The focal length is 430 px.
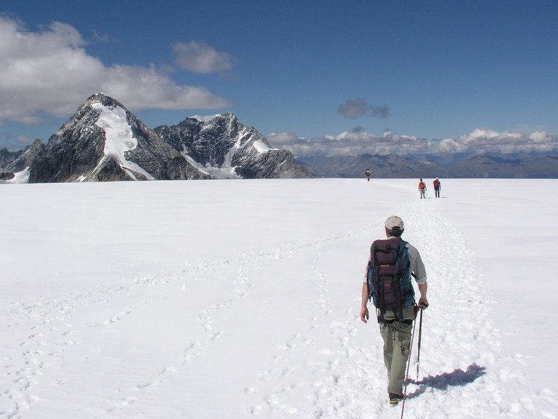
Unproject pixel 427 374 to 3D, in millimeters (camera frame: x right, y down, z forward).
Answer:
(2509, 2780, 7350)

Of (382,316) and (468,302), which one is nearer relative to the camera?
(382,316)

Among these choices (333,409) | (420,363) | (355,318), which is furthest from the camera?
(355,318)

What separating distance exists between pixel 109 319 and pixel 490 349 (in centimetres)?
836

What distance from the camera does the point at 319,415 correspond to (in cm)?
617

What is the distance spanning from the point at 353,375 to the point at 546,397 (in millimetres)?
2820

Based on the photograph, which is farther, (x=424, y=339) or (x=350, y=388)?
(x=424, y=339)

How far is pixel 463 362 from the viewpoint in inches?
304

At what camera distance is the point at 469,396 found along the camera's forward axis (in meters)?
6.58

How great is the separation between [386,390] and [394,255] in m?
2.28

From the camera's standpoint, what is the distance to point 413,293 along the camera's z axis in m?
6.48

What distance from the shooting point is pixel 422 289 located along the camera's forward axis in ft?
21.5

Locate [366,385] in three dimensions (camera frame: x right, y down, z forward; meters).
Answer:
(1.39, 2.82, 6.94)

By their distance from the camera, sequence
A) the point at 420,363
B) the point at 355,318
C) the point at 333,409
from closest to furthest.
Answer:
the point at 333,409
the point at 420,363
the point at 355,318

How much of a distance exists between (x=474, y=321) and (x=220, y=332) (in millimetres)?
5630

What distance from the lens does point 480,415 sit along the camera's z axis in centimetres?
613

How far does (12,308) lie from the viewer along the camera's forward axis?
1113 centimetres

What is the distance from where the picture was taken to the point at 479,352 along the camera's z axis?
26.5 ft

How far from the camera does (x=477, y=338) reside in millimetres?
8773

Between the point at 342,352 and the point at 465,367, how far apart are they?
7.01 ft

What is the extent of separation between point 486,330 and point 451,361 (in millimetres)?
1896

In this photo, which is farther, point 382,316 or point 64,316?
point 64,316

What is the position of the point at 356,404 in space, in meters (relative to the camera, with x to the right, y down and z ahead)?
(1.15, 2.88, 6.43)
